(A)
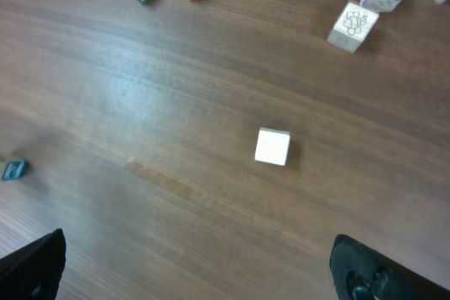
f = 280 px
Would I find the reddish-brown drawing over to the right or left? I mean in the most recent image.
right

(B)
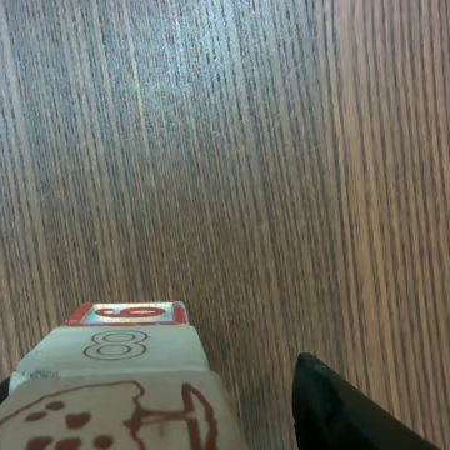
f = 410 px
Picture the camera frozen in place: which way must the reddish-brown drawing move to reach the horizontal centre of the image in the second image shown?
right

